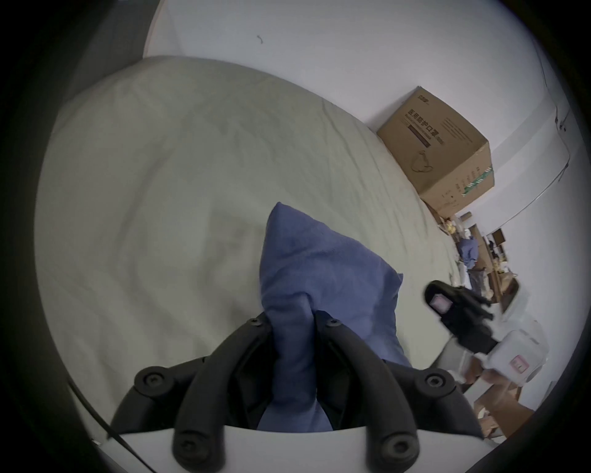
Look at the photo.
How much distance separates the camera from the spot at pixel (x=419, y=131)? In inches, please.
Estimated at 27.7 inches.
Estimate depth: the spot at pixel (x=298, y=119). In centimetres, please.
I'd estimate 40.2 centimetres.
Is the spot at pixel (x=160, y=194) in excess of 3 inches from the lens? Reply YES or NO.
YES
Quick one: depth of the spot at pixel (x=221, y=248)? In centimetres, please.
The camera is 16.3 centimetres from the spot at pixel (x=221, y=248).
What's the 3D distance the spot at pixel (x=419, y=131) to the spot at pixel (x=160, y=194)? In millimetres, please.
Approximately 1151 millimetres.
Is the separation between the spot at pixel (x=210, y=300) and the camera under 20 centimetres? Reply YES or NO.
YES
